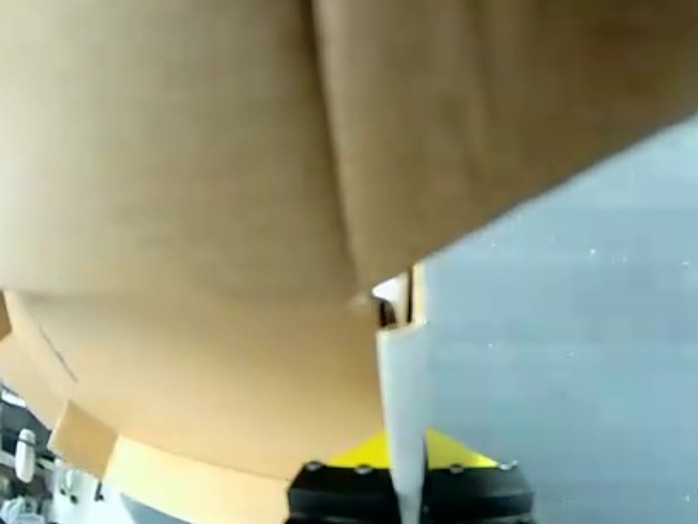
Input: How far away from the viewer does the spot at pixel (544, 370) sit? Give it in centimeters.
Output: 16.3 centimeters
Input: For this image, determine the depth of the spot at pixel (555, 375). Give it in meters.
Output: 0.159 meters
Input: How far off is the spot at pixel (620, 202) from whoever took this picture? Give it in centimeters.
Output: 19.8 centimeters
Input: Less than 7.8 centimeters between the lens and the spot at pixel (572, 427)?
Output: no
